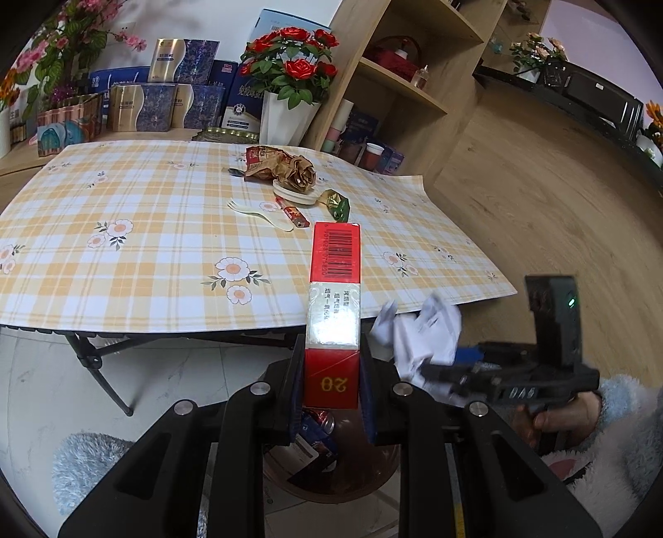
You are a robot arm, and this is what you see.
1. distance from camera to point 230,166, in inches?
18.8 in
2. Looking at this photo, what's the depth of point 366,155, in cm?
84.7 cm
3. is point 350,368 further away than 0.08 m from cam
yes
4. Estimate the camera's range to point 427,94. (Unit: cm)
65.3 cm
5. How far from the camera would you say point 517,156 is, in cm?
62.6 cm
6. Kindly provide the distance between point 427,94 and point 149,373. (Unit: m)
1.210 m
